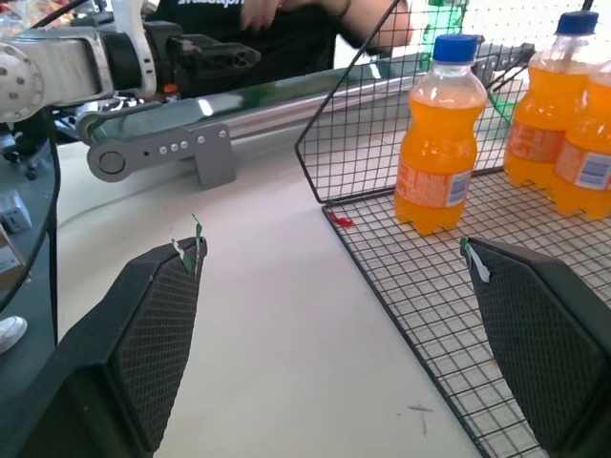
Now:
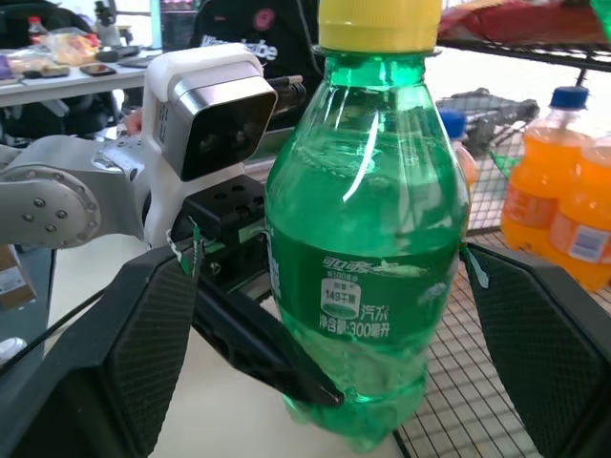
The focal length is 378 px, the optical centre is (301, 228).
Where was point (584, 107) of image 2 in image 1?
[593, 32]
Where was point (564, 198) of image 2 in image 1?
[571, 128]
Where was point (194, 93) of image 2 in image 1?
out of view
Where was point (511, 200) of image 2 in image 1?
[515, 136]
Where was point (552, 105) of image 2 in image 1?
[558, 32]
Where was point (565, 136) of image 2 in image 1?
[571, 65]
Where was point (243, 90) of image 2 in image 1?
out of view
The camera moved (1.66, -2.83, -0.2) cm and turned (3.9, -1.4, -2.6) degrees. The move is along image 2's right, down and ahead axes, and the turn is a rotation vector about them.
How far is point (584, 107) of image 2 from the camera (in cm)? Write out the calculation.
Match in image 1: (593, 32)
Lens distortion: small
Without the rotation = (593, 32) rotated by (-3.9, 1.4, 2.6) degrees = (607, 73)
Parallax in y = 73 - 107 = -34 px
Pixels from centre = 73 - 228 = -155 px
Depth = (focal length * move down - pixels from centre * move ahead) / parallax = (378 * (-2.83) - (-155) * (-0.2)) / (-34) = (-1069.74 - 31) / (-34) = -1100.74 / (-34) = 32.4 cm
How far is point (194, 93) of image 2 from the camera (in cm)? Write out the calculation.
Match in image 1: out of view, so can't triangulate
Estimated depth ~ 12.8 cm
